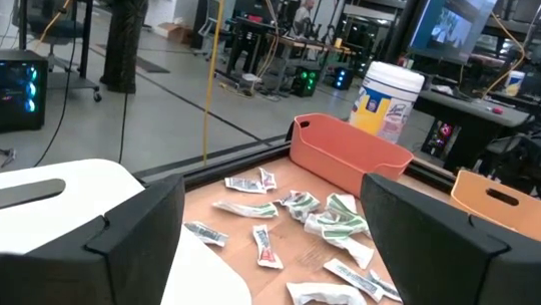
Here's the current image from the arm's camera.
**Question:** Estimate the left/right move needed to align the gripper with the small white packet at pixel [335, 266]. No need to be exact.
**Answer:** 9 cm to the right.

**Question:** would 11 cm of forward travel leave the gripper short of the small white packet at pixel [335, 266]
**Answer:** Yes

